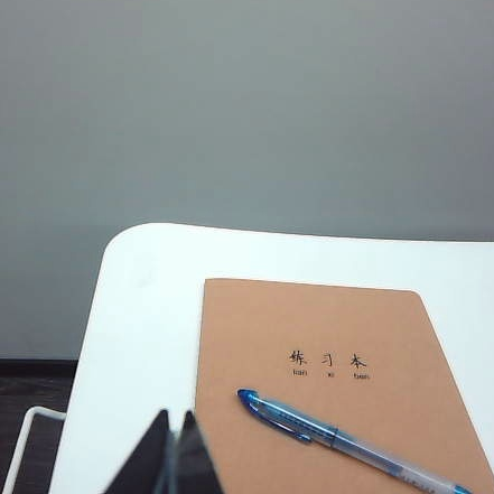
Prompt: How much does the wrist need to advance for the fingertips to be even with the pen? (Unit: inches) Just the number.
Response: 6.1

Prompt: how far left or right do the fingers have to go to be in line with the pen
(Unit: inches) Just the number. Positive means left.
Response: -1.6

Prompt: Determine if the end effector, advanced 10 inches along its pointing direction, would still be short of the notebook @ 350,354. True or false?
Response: False.

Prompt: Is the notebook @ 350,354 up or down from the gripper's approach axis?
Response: down

